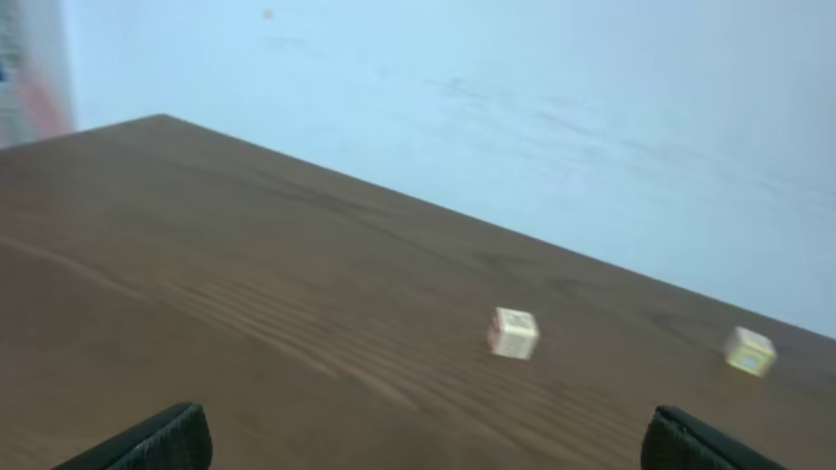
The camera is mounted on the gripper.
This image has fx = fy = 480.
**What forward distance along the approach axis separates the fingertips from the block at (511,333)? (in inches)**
9.9 inches

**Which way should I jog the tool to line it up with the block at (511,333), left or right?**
Right

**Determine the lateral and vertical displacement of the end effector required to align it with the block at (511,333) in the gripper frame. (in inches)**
2.9 inches to the right and 5.9 inches down

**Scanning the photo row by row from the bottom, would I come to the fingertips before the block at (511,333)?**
Yes

